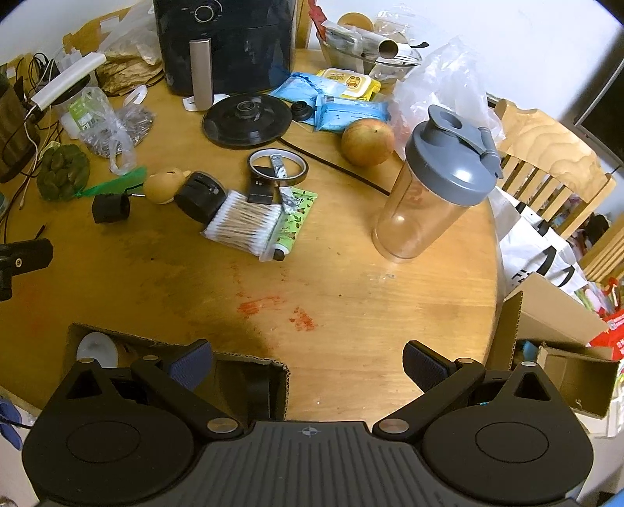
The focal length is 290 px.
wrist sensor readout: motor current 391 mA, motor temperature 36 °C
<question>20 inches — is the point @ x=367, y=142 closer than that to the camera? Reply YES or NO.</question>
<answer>YES</answer>
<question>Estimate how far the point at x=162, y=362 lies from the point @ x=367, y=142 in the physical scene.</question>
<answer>15.2 inches</answer>
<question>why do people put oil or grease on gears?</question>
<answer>it cuts down friction and wear so the gears run smoothly and last longer.</answer>
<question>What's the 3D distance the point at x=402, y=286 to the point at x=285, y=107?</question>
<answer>13.8 inches</answer>
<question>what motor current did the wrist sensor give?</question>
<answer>391 mA</answer>
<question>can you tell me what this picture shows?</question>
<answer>a robot gripper is over a cluttered wooden table with a shaker bottle, a bag of cotton swabs, wipes packs, a black lid and other odds and ends, with wooden chairs and a cardboard box off to the right.</answer>
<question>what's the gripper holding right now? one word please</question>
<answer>nothing</answer>
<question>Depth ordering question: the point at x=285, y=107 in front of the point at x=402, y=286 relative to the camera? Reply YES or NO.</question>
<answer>NO</answer>
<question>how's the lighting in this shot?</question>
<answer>bright and fairly even</answer>
